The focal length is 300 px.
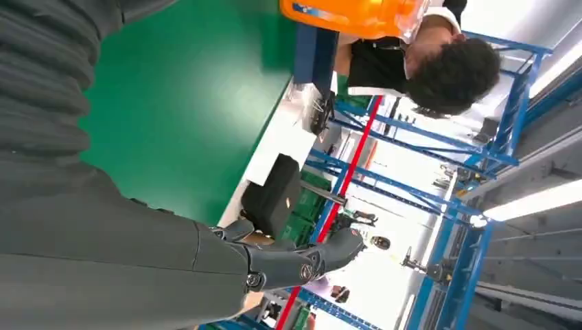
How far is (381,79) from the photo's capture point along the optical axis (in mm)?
1120

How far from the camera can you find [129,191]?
0.462 m

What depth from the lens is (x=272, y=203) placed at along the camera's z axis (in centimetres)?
88.2

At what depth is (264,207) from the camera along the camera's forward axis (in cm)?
87.6

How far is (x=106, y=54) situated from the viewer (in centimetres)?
34.3
